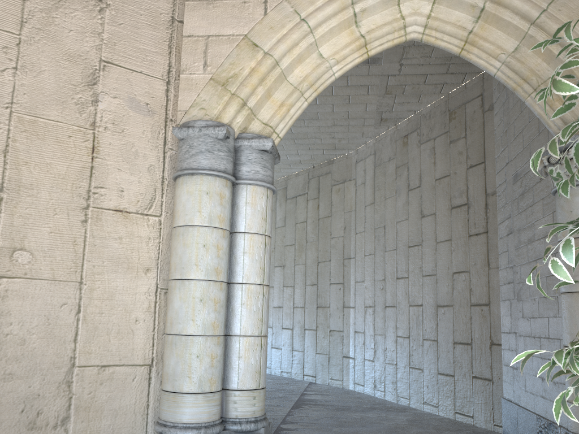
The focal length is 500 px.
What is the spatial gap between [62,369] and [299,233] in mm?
6214

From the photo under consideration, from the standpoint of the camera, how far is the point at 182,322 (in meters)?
2.09

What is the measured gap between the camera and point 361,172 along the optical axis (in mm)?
6974

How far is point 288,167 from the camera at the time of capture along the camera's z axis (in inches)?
320

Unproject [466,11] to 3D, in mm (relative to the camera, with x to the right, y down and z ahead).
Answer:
(834, -1080, 2363)

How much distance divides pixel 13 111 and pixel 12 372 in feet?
3.43

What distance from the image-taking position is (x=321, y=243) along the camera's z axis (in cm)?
763

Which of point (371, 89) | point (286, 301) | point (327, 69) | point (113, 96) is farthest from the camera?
point (286, 301)

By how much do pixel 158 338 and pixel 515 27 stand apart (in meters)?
2.16

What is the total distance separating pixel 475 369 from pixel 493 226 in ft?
4.36

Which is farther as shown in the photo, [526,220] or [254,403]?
[526,220]

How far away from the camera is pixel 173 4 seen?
2514 mm

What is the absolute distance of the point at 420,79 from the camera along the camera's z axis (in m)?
5.06

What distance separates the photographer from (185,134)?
2.23 meters

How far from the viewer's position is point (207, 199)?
2177 millimetres

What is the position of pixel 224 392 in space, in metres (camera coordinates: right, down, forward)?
(-0.28, 0.66, 2.19)

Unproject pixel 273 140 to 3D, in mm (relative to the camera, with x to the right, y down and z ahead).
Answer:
(-76, -471, 2358)

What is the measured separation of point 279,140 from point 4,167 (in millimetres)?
1204

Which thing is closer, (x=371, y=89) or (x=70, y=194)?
(x=70, y=194)

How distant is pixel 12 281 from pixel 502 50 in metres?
2.36

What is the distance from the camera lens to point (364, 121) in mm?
6156

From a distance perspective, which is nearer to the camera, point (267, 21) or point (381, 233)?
point (267, 21)

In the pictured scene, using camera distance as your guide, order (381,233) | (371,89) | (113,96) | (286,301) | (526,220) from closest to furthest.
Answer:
(113,96) < (526,220) < (371,89) < (381,233) < (286,301)
